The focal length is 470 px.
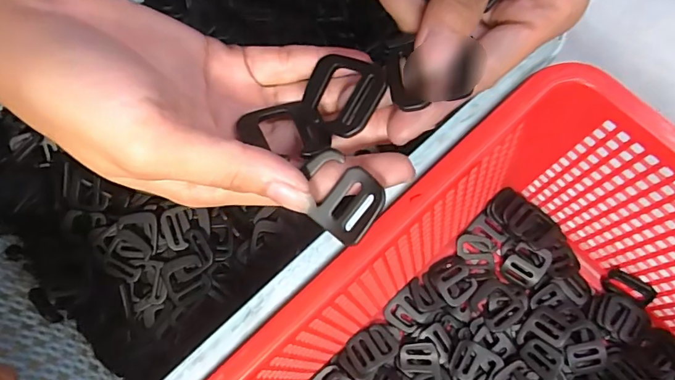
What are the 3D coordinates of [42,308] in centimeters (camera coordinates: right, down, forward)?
(-19.7, 7.9, 31.6)

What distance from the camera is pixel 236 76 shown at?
0.614 feet

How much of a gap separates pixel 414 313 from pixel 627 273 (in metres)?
0.14

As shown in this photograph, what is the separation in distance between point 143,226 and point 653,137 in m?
0.31

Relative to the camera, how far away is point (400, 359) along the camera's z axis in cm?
31.8

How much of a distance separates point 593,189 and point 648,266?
0.07 m

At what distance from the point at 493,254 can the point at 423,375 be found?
0.10 metres

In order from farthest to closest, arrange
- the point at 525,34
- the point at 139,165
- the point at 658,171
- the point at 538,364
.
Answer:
the point at 538,364 > the point at 658,171 > the point at 525,34 > the point at 139,165

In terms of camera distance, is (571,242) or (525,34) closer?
(525,34)

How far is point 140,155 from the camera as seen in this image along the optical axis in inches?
5.58

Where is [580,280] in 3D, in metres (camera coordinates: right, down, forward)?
(0.169, 0.063, 0.329)

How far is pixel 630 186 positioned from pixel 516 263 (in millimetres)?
93

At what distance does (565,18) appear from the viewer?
0.548 ft

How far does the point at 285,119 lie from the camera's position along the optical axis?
0.602ft

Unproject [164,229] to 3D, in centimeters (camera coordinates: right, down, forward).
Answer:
(-11.8, 2.7, 32.3)

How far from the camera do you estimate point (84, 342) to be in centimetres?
32.1

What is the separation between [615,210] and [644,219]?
0.02 m

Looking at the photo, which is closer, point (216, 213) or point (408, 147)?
point (408, 147)

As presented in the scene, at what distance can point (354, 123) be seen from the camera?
0.17 m

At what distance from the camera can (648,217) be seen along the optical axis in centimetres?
26.7

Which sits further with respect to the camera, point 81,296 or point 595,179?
point 81,296

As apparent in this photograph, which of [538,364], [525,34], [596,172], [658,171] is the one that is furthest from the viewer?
[538,364]

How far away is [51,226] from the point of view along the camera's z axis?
33.3 centimetres
